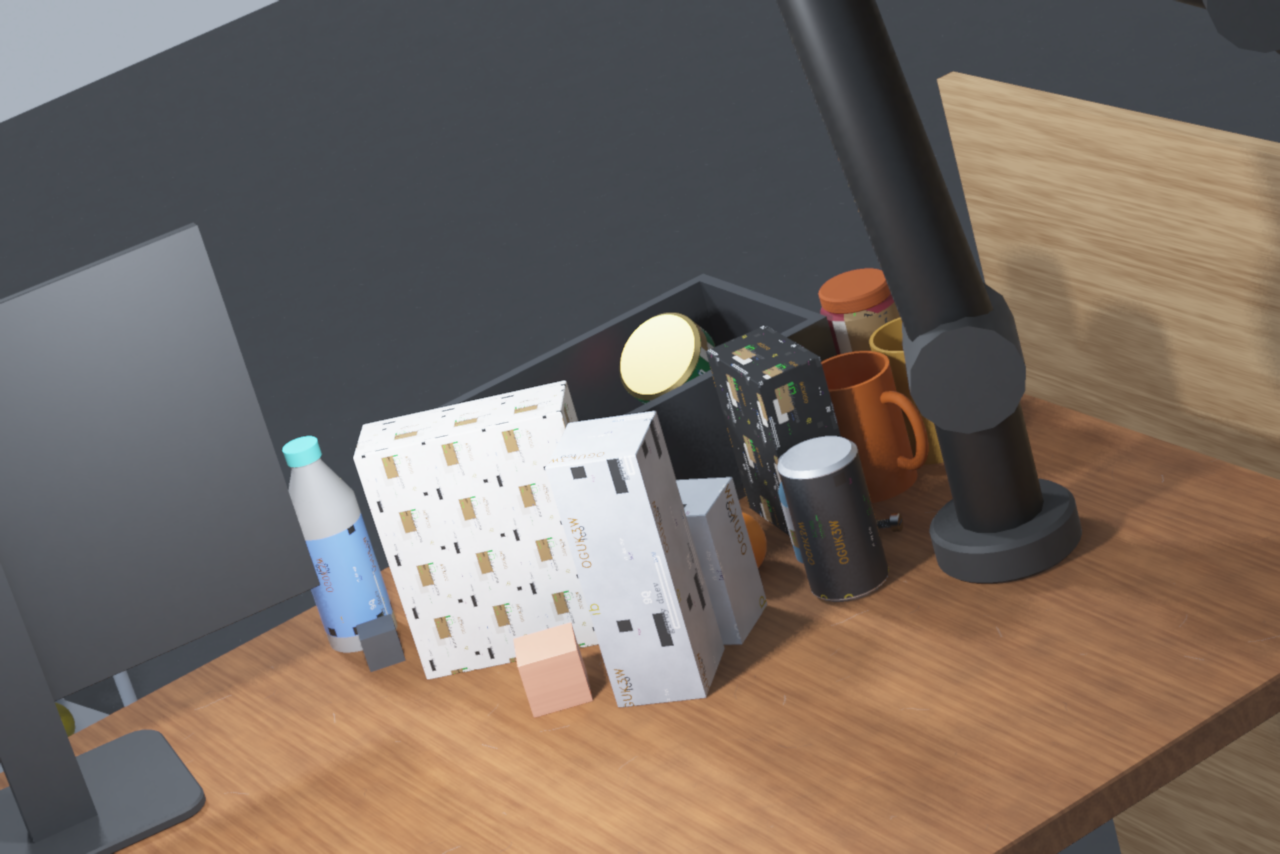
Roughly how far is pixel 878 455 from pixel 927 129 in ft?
9.86

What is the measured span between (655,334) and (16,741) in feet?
2.25

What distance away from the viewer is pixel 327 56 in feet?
23.27

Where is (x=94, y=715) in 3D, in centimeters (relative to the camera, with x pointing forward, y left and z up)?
(454.5, 74.7, -39.5)

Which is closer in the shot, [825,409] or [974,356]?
[974,356]

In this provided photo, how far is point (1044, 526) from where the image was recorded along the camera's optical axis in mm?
2649

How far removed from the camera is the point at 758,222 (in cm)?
558.2

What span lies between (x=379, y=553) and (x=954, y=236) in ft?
7.69

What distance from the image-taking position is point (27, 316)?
2.56 meters

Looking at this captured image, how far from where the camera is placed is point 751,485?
2.87 metres

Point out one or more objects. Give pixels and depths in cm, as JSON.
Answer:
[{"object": "box", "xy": [769, 409], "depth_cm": 275.5}, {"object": "bottle", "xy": [336, 547], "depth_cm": 280.5}]

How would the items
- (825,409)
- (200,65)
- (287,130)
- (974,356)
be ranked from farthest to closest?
(200,65), (287,130), (825,409), (974,356)

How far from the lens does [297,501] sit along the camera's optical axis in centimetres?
279.8

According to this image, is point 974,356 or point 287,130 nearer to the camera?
point 974,356

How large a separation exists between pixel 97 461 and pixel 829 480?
58.1cm

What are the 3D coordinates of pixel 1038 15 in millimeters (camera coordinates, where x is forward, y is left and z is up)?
(6146, -738, 762)

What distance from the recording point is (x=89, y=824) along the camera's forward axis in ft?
8.77

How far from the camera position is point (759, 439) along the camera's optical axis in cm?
279.6
